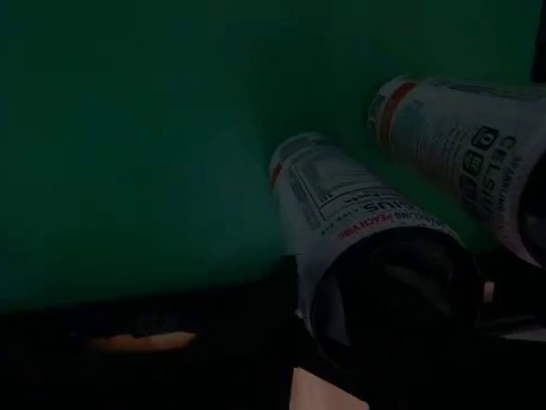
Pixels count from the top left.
Input: Describe the move, relative to the hand, that would put the fingertips at the can at (x=528, y=149).
Output: Right by 6.0 cm, then up by 3.6 cm, then forward by 0.7 cm.
